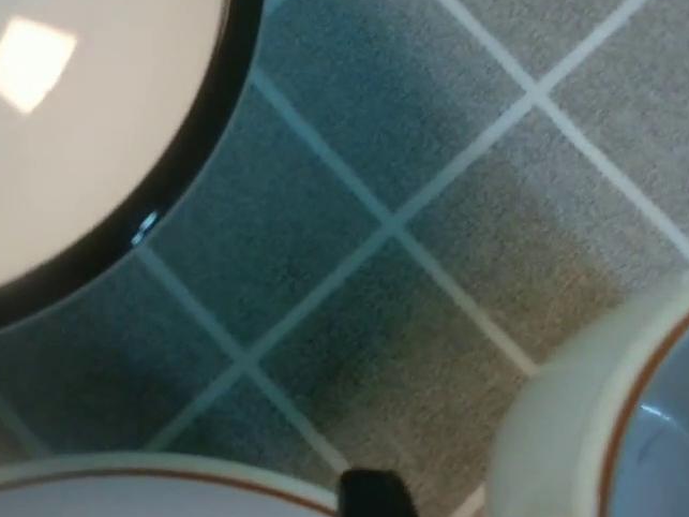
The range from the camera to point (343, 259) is 7.5 in.
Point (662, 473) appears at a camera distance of 7.6 in.
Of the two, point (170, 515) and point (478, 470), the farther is point (478, 470).
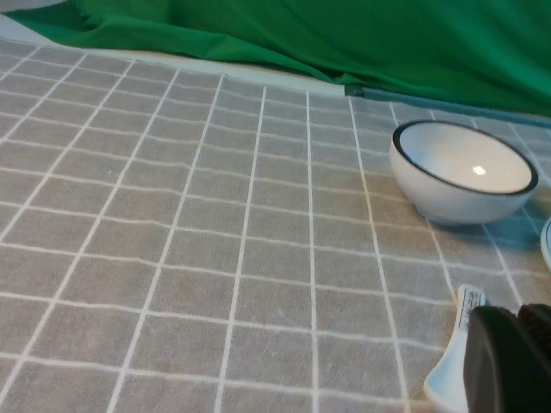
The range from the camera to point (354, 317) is 12.3 in.
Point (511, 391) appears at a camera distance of 3.2 in.
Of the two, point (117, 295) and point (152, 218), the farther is point (152, 218).
